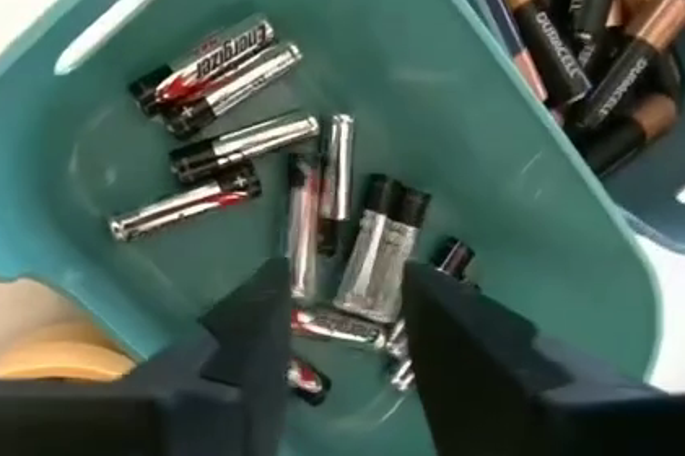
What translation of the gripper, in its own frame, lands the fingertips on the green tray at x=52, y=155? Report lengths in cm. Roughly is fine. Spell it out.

Left by six centimetres, up by two centimetres, forward by two centimetres.

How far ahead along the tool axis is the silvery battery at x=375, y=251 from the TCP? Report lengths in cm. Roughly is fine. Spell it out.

Five centimetres.

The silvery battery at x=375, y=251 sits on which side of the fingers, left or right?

Right.

